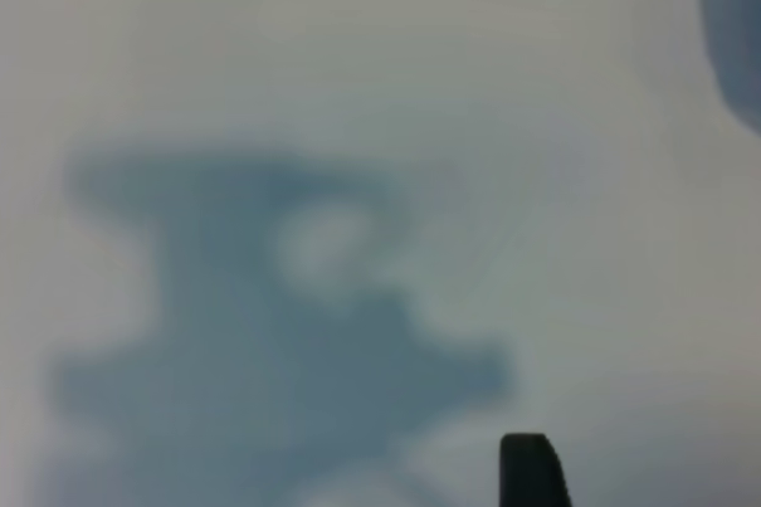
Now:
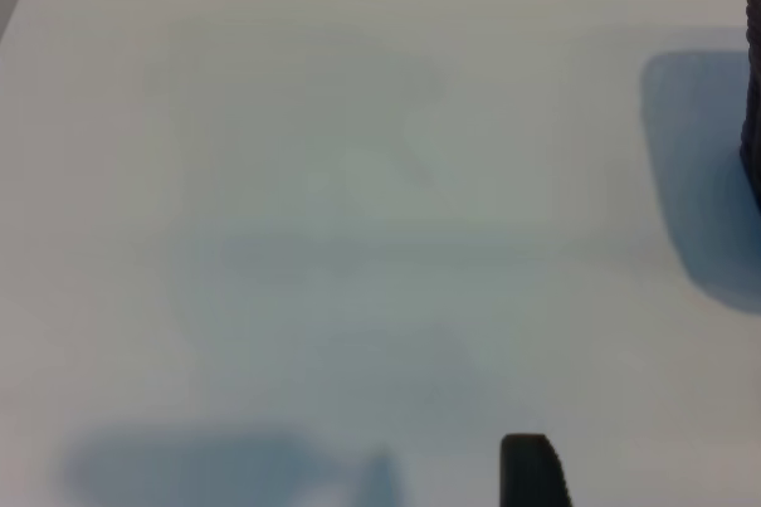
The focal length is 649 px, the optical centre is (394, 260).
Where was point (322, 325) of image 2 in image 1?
[320, 215]
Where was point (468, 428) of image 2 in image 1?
[473, 327]
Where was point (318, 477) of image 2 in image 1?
[321, 376]
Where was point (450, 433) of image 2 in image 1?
[455, 332]
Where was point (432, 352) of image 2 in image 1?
[438, 247]
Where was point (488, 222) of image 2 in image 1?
[506, 90]
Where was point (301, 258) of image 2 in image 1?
[294, 136]
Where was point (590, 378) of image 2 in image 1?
[603, 274]
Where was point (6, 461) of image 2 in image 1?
[6, 359]
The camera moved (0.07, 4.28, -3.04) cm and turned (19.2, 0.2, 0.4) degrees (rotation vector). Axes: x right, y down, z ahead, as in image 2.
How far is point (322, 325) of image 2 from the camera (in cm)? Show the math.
Match in image 1: (320, 215)
Lens distortion: small
Without the rotation = (320, 215) rotated by (-19.2, -0.2, -0.4) degrees = (316, 437)
Disparity in y = 437 − 325 = 112 px
Pixels from centre = 437 − 260 = 177 px
Depth = (focal length × move down − pixels from centre × move ahead) ÷ disparity = (649 × 4.28 − 177 × (-3.04)) ÷ 112 = (2777.72 − (-538.08)) ÷ 112 = 3315.8 ÷ 112 = 29.6 cm
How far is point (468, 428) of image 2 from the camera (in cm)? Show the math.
Match in image 1: (473, 327)
Lens distortion: small
Without the rotation = (473, 327) rotated by (-19.2, -0.2, -0.4) degrees = (480, 563)
Disparity in y = 563 − 428 = 135 px
Pixels from centre = 563 − 260 = 303 px
Depth = (focal length × move down − pixels from centre × move ahead) ÷ disparity = (649 × 4.28 − 303 × (-3.04)) ÷ 135 = (2777.72 − (-921.12)) ÷ 135 = 3698.84 ÷ 135 = 27.4 cm
